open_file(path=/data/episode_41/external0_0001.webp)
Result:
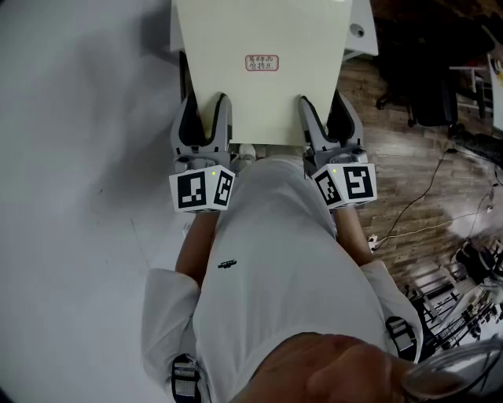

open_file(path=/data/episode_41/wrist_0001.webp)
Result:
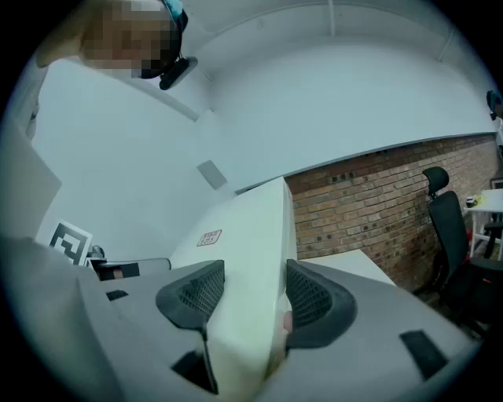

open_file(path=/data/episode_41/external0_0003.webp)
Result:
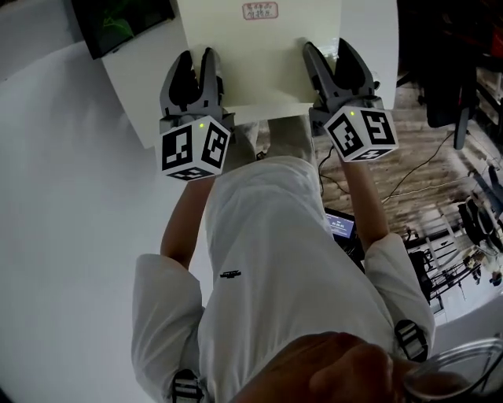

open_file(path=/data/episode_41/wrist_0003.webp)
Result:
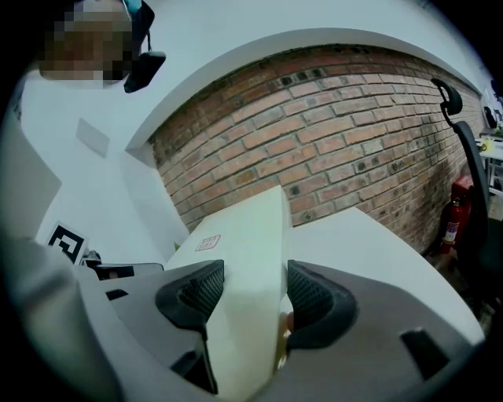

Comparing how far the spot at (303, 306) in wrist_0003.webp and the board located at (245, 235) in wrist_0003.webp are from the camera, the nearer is the spot at (303, 306) in wrist_0003.webp.
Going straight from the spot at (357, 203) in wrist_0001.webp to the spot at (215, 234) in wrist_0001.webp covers 102.2 cm.
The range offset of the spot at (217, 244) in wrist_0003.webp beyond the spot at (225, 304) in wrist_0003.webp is 6.5 cm.
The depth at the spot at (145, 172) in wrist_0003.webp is 50.1 cm.
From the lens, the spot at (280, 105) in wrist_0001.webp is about 80.5 cm away.
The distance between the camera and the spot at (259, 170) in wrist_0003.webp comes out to 45.9 cm.
